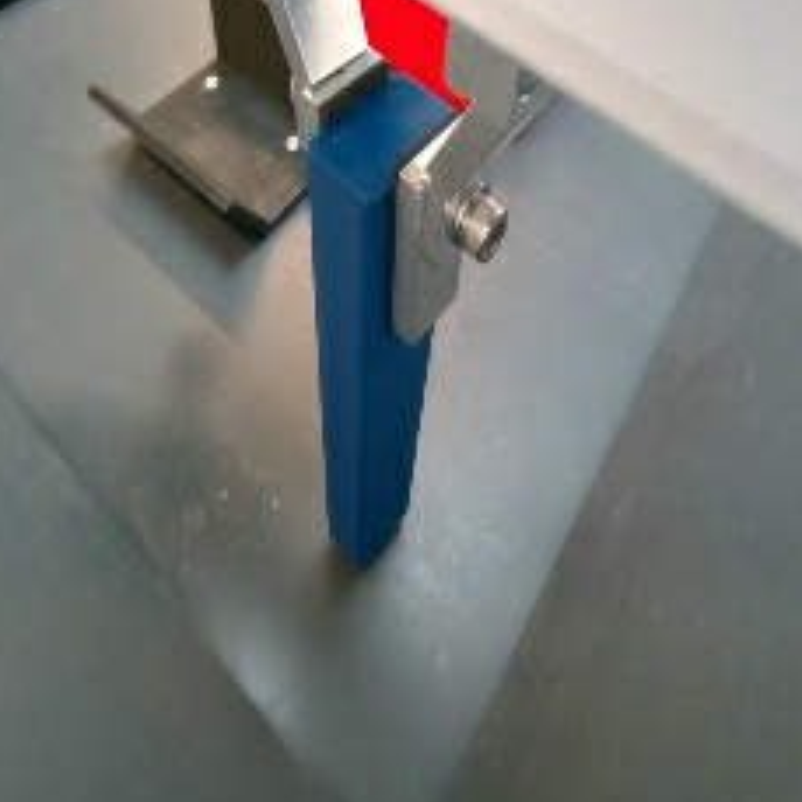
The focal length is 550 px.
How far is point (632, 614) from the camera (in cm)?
19.5
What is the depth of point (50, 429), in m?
0.266
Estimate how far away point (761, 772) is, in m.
0.142
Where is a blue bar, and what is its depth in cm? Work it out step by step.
Pixel: (372, 383)
Edge pixels: (343, 550), (383, 89)
Size in pixels = √((383 − 343)² + (550 − 89)²) = 463 px
Actual size ≈ 14.6 cm
Depth = focal length × actual size ÷ size in pixels = 550 × 14.6 ÷ 463 = 17.3 cm
